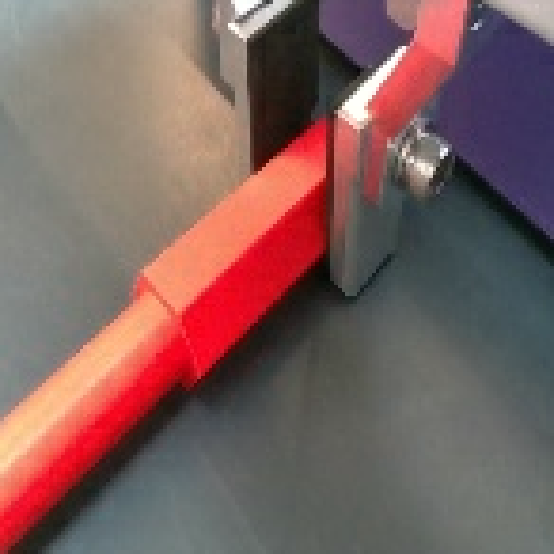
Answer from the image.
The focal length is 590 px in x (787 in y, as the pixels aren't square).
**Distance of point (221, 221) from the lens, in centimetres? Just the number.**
13.5

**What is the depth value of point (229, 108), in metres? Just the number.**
0.178

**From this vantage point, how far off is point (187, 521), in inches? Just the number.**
4.4

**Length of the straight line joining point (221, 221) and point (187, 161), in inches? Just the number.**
1.4

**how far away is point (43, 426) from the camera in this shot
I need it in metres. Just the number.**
0.114

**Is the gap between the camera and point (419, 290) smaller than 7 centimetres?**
no

